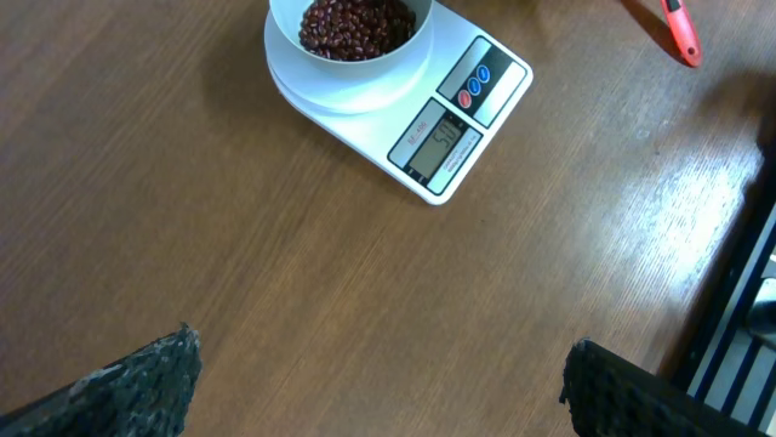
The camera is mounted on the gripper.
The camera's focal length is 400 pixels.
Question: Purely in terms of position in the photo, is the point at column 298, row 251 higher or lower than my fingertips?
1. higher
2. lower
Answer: 1

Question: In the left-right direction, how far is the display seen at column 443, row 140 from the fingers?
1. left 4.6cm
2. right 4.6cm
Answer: 2

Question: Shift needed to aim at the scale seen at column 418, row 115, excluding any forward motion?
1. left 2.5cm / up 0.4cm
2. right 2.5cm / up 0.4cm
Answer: 2

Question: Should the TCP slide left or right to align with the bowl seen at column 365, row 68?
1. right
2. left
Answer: 2

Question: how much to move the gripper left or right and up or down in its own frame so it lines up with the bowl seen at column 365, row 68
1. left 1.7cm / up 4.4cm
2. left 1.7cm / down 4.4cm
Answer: 1

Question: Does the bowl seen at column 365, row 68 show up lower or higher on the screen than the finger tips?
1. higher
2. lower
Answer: 1

